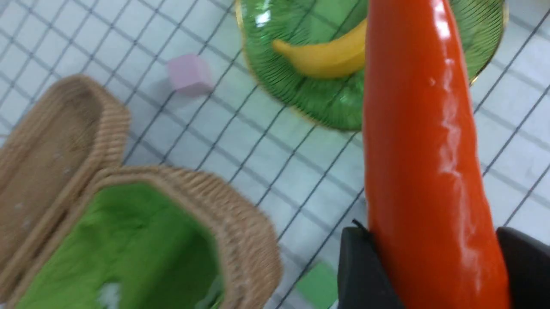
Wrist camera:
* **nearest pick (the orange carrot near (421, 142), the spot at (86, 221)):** orange carrot near (421, 142)
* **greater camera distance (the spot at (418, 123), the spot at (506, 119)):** spot at (506, 119)
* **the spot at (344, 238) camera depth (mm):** 110
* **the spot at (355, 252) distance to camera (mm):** 99
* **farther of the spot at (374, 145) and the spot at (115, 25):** spot at (115, 25)
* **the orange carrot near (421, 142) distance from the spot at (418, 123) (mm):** 5
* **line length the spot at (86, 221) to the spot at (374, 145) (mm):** 301
